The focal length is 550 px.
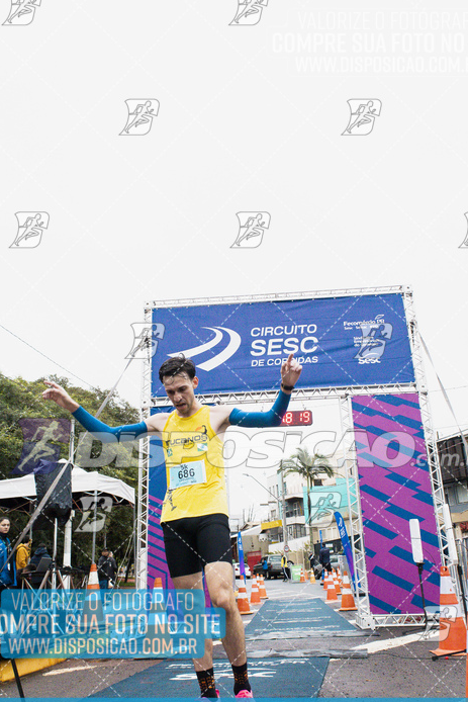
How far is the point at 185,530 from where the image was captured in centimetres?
303

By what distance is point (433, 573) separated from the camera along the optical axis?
8769mm

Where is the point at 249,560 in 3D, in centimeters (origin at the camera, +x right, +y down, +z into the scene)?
(124, 1692, 4349)

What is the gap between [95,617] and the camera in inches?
356

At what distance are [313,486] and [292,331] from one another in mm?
47383

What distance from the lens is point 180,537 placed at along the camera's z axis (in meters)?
3.06

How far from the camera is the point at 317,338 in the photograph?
10.4 meters

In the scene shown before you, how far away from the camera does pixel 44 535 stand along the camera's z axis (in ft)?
65.8

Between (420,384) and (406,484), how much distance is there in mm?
1785

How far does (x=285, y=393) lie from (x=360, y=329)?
296 inches

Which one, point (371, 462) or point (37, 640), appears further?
point (371, 462)

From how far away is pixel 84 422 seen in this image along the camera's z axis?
3284 millimetres

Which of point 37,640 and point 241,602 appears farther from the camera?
point 241,602

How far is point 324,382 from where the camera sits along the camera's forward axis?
33.3ft

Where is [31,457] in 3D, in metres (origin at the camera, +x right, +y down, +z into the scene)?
(-6.50, 3.45, 17.66)

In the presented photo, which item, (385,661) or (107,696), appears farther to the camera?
(385,661)

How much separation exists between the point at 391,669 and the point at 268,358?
20.9 feet

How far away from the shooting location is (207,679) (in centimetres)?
293

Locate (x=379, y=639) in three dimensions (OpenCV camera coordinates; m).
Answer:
(1.95, 3.88, 7.17)

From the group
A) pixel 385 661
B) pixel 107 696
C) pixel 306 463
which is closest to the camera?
pixel 107 696

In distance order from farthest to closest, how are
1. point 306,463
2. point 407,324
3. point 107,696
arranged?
point 306,463 → point 407,324 → point 107,696

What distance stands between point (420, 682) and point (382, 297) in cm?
731

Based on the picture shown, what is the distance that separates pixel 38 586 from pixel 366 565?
17.2 feet
